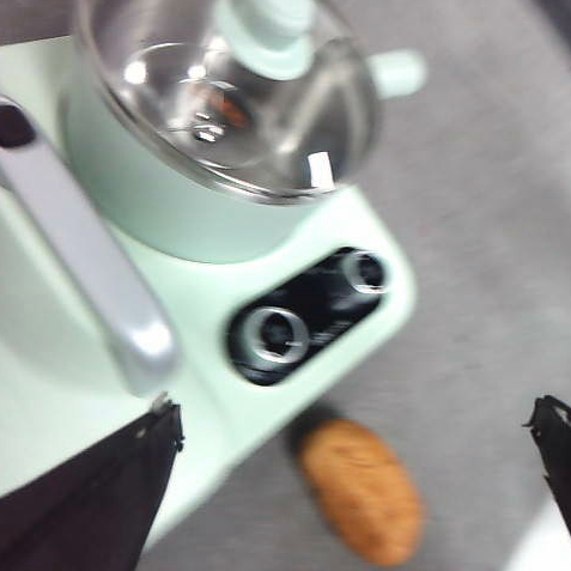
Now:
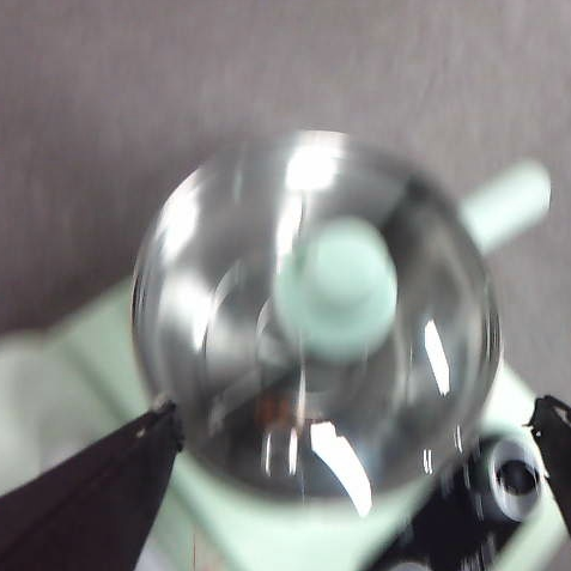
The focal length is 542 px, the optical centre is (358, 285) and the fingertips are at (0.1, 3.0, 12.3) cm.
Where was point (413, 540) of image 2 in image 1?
[282, 297]
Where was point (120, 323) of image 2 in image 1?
[27, 61]
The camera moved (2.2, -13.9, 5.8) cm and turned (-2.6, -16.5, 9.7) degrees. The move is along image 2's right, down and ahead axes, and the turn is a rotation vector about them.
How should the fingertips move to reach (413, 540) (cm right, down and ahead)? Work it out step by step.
Same point in image 1: (282, 297)
Lens distortion: small
Corrected for the turn = (282, 297) rotated by (2.6, 16.5, -9.7) degrees = (439, 272)
Shift in y = 272 - 540 = -268 px
Pixels from centre = 272 - 285 = -13 px
Depth = (focal length * move down - pixels from centre * move ahead) / shift = (542 * (-13.9) - (-13) * 5.8) / (-268) = (-7533.8 - (-75.4)) / (-268) = -7458.4 / (-268) = 27.8 cm
Right of the camera = (x - centre x) * depth / focal length = (413 - 358) * 27.8 / 542 = 2.8 cm
Down from the camera = (y - centre y) * depth / focal length = (540 - 285) * 27.8 / 542 = 13.1 cm
From the fingertips = (right, down, depth) - fingertips = (2.8, 13.1, 27.8) - (0.1, 3.0, 12.3) = (2.7, 10.1, 15.5) cm
Would the fingertips close on that exact spot? no
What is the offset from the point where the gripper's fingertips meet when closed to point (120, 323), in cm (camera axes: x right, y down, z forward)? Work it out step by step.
Same point in image 1: (27, 61)
Lens distortion: small
Corrected for the turn = (27, 61) rotated by (2.6, 16.5, -9.7) degrees = (180, 103)
Shift in y = 103 - 323 = -220 px
Pixels from centre = 103 - 285 = -182 px
Depth = (focal length * move down - pixels from centre * move ahead) / shift = (542 * (-13.9) - (-182) * 5.8) / (-220) = (-7533.8 - (-1055.6)) / (-220) = -6478.2 / (-220) = 29.4 cm
Right of the camera = (x - centre x) * depth / focal length = (120 - 358) * 29.4 / 542 = -12.9 cm
Down from the camera = (y - centre y) * depth / focal length = (323 - 285) * 29.4 / 542 = 2.1 cm
From the fingertips = (right, down, depth) - fingertips = (-12.9, 2.1, 29.4) - (0.1, 3.0, 12.3) = (-13.0, -0.9, 17.1) cm
Would the fingertips close on that exact spot? no
